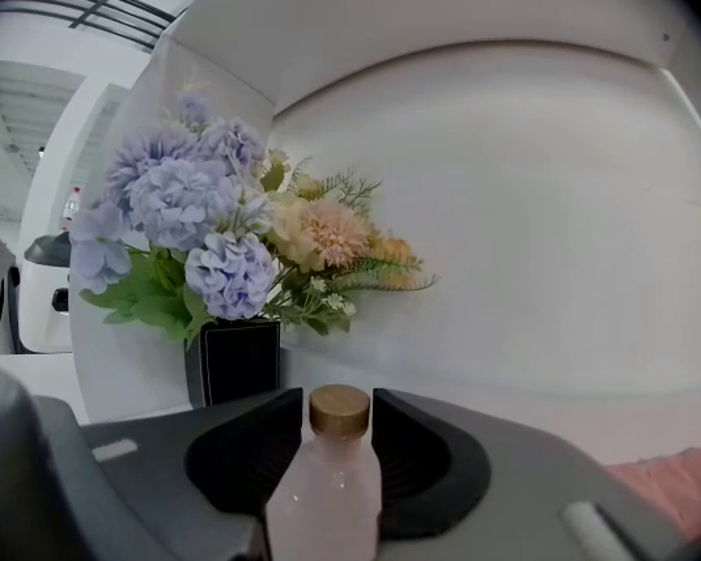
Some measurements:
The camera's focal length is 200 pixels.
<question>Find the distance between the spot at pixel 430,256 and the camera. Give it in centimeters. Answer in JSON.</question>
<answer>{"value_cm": 19.9}</answer>
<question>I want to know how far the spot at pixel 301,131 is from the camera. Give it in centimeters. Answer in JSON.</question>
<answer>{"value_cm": 31.5}</answer>
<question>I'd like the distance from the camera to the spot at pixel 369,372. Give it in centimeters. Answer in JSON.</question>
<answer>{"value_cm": 21.6}</answer>
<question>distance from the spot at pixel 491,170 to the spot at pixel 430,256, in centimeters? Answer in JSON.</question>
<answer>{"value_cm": 11.5}</answer>
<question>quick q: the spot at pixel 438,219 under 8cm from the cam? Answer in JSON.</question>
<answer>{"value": false}</answer>
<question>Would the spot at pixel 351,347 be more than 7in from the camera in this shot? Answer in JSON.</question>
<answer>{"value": true}</answer>
